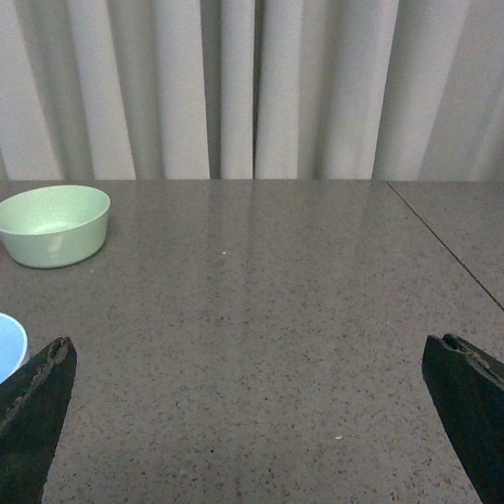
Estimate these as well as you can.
can u tell if the green bowl @ (26, 224) is left or right of gripper
A: right B: left
Answer: B
What forward distance along the gripper's axis separates the fingertips from the green bowl @ (26, 224)?
A: 16cm B: 35cm C: 24cm D: 11cm
Answer: B
